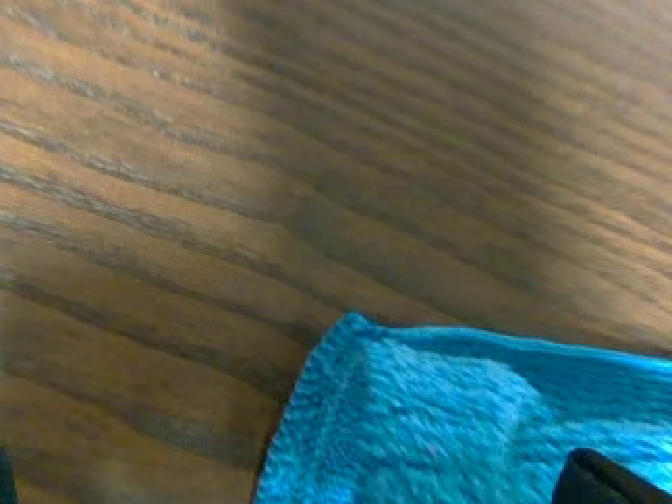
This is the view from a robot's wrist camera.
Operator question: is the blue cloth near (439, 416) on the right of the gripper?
yes

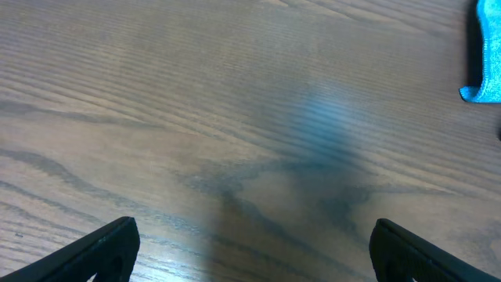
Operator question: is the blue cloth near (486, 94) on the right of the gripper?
yes

